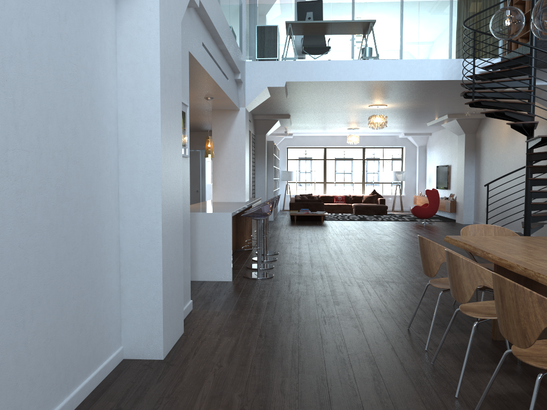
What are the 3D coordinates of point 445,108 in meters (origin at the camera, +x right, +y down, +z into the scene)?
(4.15, -2.34, 11.44)

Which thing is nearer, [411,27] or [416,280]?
[416,280]

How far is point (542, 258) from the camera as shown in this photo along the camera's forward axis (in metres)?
3.22

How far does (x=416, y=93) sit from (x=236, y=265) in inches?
205

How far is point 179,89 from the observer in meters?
3.76

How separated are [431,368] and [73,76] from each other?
2.90 m

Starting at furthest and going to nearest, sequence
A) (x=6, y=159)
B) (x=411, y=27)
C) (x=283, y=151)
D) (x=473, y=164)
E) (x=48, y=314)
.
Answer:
(x=283, y=151) → (x=473, y=164) → (x=411, y=27) → (x=48, y=314) → (x=6, y=159)

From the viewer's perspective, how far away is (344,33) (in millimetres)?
8287

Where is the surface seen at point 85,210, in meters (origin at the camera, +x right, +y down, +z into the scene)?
(-1.11, 0.03, 2.79)

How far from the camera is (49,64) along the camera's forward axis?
2379 mm

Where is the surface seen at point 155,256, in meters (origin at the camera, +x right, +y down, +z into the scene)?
(-0.83, 0.36, 3.32)

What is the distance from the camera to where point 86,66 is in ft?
9.15

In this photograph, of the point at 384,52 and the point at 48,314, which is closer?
the point at 48,314

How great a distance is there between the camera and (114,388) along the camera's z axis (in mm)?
2895

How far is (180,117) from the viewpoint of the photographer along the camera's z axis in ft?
12.5

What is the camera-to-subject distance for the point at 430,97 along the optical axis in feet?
32.8

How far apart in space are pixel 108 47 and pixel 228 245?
322 centimetres

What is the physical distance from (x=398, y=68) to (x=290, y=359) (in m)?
6.31

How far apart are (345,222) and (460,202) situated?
3.34 meters

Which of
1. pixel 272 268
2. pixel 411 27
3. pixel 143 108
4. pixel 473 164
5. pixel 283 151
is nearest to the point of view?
pixel 143 108

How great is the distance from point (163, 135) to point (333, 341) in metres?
2.04

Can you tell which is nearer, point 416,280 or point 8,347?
point 8,347

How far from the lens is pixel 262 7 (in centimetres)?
833
